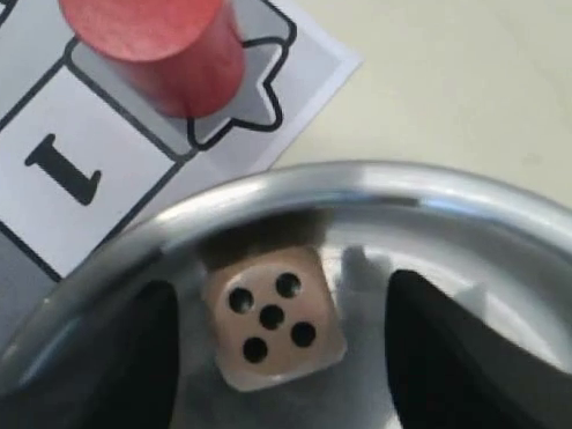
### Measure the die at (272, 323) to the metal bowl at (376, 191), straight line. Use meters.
0.039 meters

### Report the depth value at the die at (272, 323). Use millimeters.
133 millimeters

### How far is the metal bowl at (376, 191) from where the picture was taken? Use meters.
0.122 meters

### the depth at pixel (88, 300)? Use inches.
4.7 inches

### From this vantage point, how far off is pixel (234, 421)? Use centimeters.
15.9 centimeters

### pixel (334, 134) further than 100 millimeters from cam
Yes

